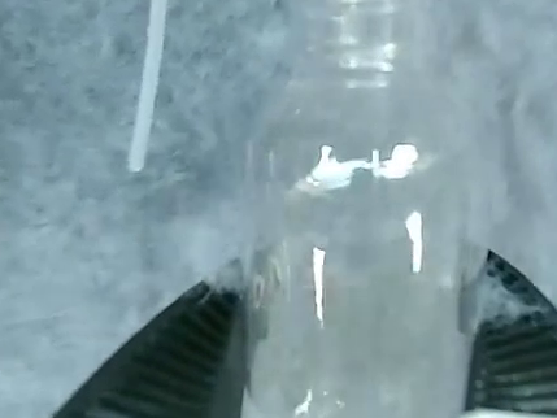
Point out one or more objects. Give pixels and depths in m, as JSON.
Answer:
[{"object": "thin white tube", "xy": [152, 13], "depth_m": 0.129}]

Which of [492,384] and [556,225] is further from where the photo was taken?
[556,225]

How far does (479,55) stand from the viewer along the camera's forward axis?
0.124 m

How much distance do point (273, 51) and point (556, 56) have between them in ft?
0.201

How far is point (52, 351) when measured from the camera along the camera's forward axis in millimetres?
180

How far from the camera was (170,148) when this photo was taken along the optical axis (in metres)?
0.143

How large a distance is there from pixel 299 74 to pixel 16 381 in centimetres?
13.2

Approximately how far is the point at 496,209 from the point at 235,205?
0.212 ft

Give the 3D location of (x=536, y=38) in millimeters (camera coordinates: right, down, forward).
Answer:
(55, -36, 121)

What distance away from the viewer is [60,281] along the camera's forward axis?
16.7cm

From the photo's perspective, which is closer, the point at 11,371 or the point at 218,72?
the point at 218,72

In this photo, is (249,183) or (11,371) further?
(11,371)

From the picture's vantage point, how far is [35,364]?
0.603 feet

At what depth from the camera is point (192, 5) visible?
127 mm

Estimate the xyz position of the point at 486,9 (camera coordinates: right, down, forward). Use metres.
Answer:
(0.044, -0.042, 0.120)

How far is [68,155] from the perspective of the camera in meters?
0.148

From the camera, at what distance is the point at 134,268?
0.162 metres

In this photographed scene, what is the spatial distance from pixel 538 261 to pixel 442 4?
0.229ft
